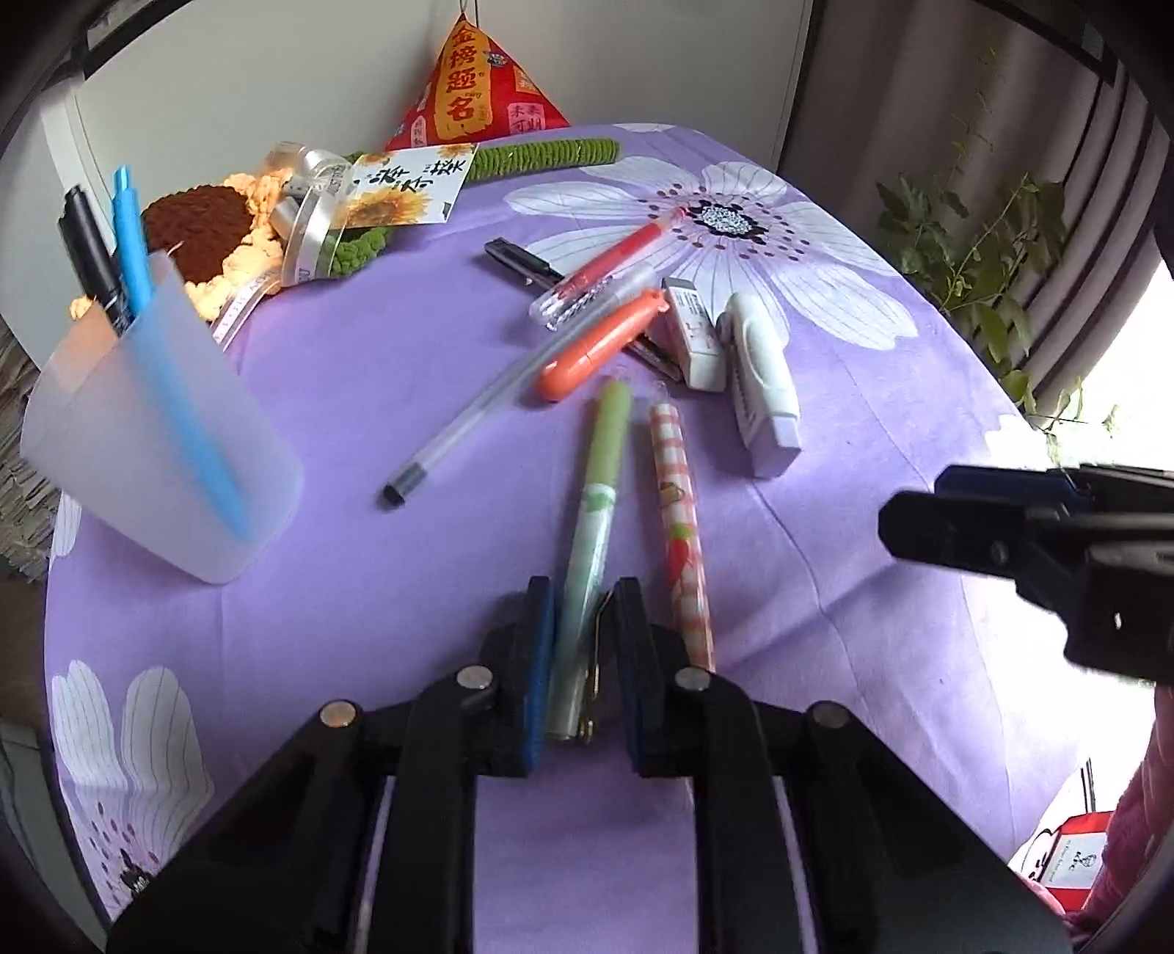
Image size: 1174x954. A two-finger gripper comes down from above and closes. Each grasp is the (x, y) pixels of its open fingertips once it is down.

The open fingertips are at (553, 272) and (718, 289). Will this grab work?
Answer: No

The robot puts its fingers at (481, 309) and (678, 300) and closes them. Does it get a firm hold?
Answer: No

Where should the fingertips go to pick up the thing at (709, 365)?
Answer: [[514, 317], [708, 302]]

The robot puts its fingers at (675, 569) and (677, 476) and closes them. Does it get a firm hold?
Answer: No

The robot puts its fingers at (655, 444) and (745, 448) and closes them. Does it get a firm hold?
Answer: No

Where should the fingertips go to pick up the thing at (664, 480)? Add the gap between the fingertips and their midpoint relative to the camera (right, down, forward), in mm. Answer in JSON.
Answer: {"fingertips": [[625, 522], [724, 517]], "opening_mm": 32, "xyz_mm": [27, 13, 138]}

